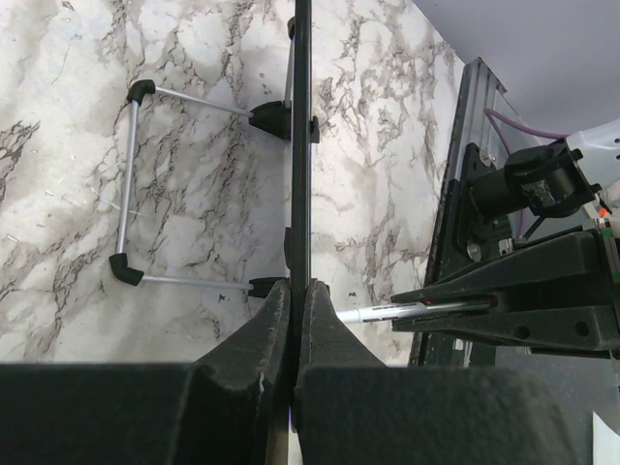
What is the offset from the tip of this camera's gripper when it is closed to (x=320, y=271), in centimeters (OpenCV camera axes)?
(1.3, 1.6, 23.9)

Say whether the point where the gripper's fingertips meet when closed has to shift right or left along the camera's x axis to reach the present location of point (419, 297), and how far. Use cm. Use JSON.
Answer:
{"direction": "right", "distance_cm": 7.4}

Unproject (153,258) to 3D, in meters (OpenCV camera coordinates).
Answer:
(-0.111, 0.018, 0.300)

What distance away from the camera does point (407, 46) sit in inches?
24.01

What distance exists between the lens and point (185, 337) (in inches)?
11.70

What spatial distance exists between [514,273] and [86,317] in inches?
10.19

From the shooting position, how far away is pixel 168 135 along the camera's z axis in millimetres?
333

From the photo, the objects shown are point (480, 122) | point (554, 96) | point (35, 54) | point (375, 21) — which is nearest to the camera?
point (35, 54)

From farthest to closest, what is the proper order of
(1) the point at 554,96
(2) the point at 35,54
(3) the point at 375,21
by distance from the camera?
(1) the point at 554,96
(3) the point at 375,21
(2) the point at 35,54

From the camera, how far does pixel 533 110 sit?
79.5 cm

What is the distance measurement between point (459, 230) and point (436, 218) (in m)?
0.037

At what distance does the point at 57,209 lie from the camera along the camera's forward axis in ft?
0.889

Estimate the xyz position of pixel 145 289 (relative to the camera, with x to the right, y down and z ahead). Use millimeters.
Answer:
(-113, 39, 290)

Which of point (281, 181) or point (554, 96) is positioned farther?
point (554, 96)

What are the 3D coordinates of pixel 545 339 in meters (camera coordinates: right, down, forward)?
(0.125, 0.057, 0.218)

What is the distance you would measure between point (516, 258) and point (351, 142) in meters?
0.271

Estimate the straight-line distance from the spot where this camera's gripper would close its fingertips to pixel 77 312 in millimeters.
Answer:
182

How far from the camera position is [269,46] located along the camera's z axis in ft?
1.419

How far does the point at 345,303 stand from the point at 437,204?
22.0cm

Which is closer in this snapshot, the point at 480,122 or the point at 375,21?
the point at 375,21

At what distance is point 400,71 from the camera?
0.580m

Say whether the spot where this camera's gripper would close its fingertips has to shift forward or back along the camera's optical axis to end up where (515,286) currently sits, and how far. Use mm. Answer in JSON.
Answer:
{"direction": "forward", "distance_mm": 87}

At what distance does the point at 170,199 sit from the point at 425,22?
55.5cm

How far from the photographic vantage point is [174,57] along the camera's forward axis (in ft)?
1.175

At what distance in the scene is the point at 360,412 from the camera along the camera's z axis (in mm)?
32

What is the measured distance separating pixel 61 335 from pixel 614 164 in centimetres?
44.7

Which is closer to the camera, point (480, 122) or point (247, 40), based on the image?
point (247, 40)
